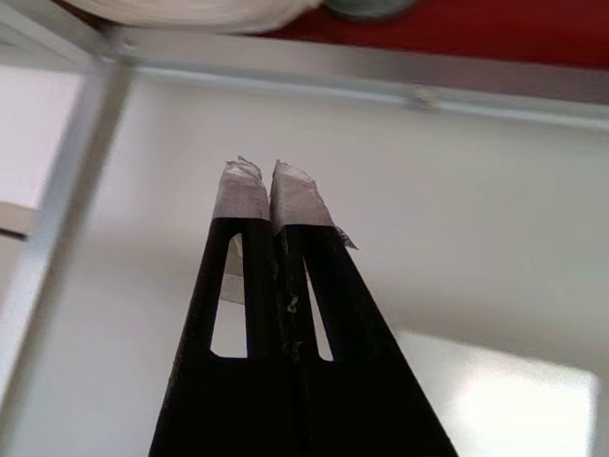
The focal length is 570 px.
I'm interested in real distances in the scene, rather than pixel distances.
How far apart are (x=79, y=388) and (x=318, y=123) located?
0.263 metres

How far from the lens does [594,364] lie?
351 millimetres

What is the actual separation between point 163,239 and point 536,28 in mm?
295

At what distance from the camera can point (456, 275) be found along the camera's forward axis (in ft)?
1.227

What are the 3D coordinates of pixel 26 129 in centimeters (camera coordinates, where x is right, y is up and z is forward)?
(-27.3, 9.8, 53.3)

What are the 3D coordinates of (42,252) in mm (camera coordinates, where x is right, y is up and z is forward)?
(-197, -18, 413)

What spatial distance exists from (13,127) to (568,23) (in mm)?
480

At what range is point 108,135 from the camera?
0.440 m

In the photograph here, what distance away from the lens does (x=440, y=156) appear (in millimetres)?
391

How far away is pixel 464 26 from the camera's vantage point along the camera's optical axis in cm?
41.1

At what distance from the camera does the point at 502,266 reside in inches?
14.57

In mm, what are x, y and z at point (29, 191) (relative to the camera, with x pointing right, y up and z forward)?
(-270, 36, 535)

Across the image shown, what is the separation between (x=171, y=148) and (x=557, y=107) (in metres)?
0.263

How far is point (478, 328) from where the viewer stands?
36.6cm

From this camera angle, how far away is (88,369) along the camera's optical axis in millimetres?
417

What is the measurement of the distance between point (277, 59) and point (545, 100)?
17.4 centimetres

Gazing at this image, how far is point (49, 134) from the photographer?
1.731ft

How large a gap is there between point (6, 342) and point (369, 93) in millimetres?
323
